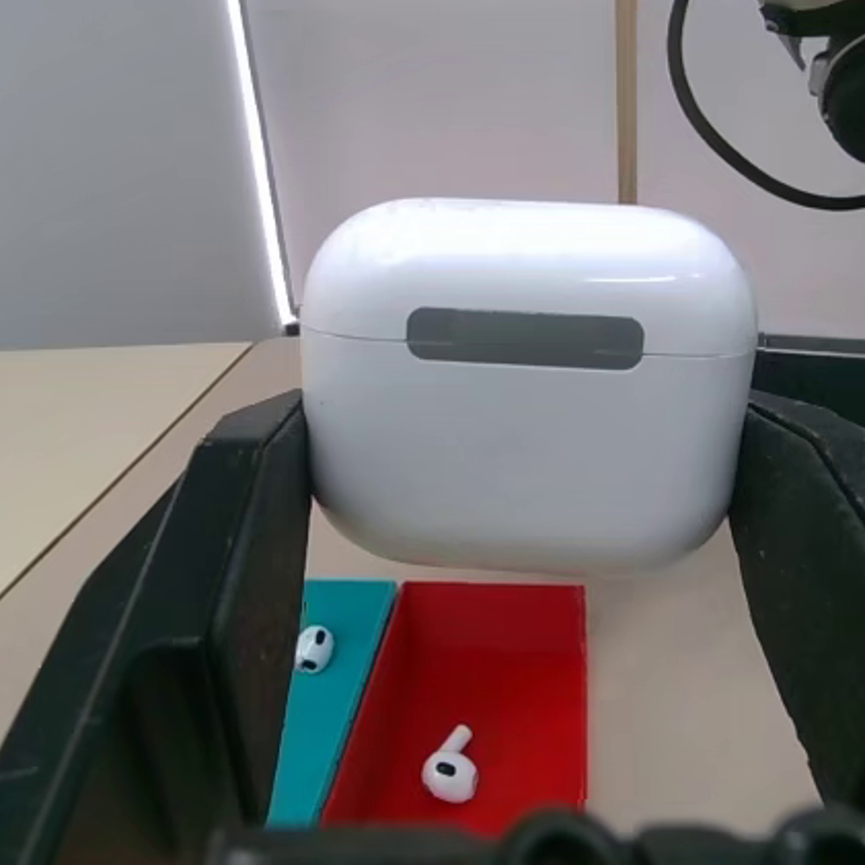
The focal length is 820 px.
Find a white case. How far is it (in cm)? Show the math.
Position in the image: (522, 383)
Edges: (303, 376), (746, 397)
Apparent size = sqrt((746 - 303)^2 + (397 - 376)^2) = 443 px
Physical size: about 4.9 cm
Depth = focal length * physical size / apparent size = 820 * 4.9 / 443 = 9.1 cm
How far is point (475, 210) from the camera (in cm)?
8.9
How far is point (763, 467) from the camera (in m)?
0.091
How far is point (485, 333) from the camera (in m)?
0.086
